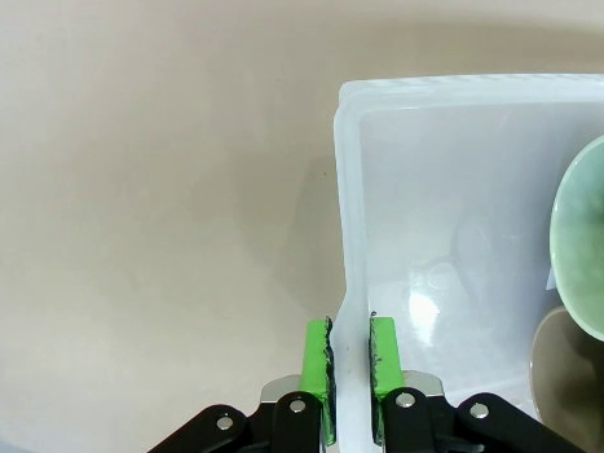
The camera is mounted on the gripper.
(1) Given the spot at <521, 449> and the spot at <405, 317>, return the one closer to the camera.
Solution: the spot at <521, 449>
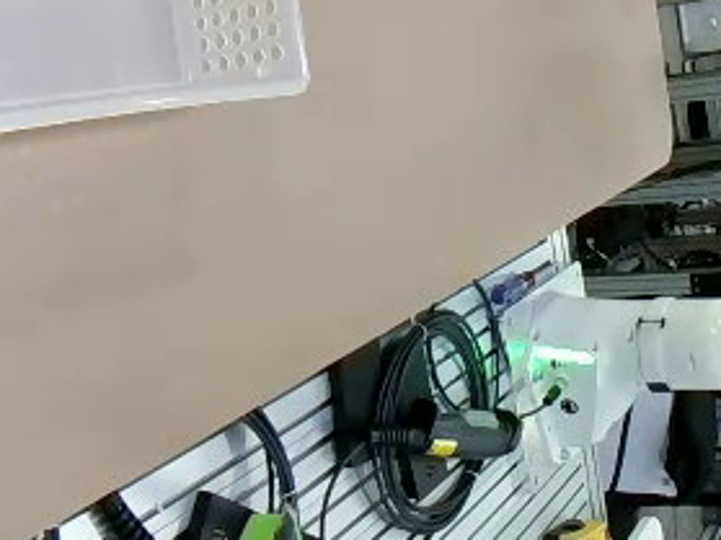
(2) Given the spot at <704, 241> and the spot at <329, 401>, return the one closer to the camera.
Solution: the spot at <329, 401>
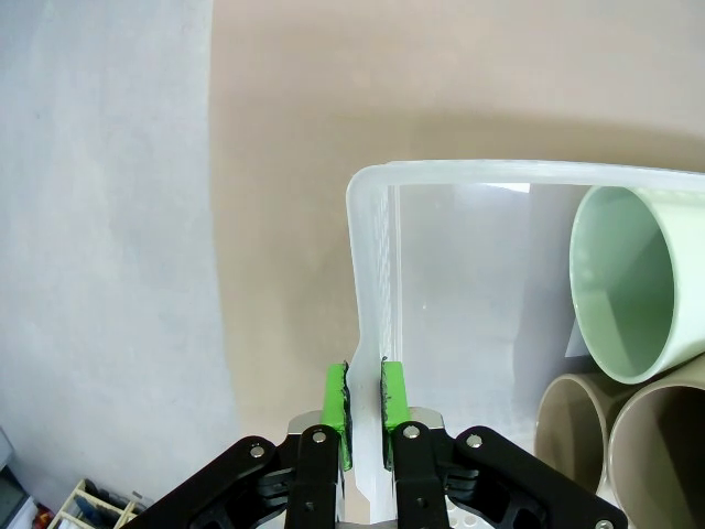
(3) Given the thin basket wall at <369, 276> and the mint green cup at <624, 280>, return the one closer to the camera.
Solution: the thin basket wall
